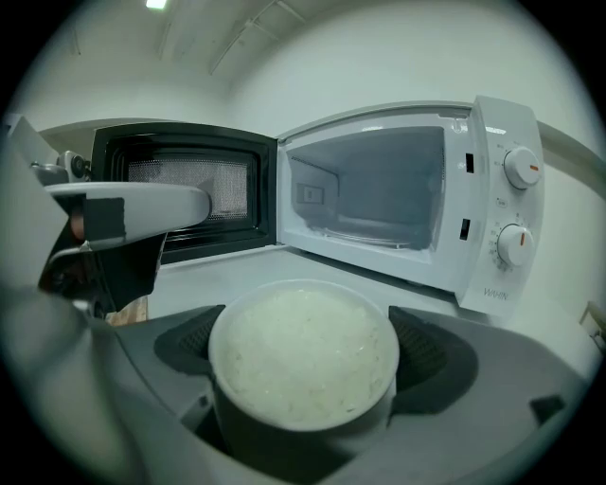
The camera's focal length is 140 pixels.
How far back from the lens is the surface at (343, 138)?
8 inches
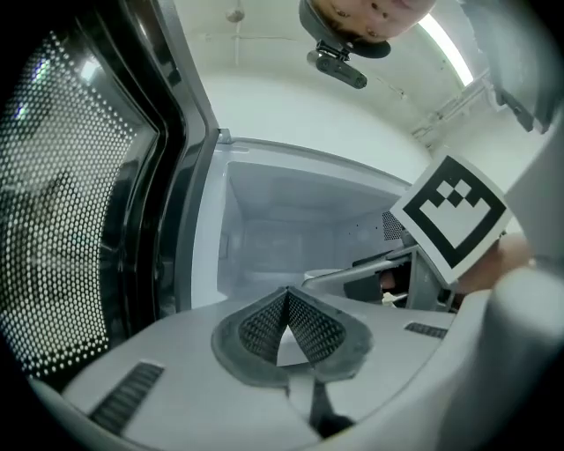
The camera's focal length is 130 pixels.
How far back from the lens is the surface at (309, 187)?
7 inches
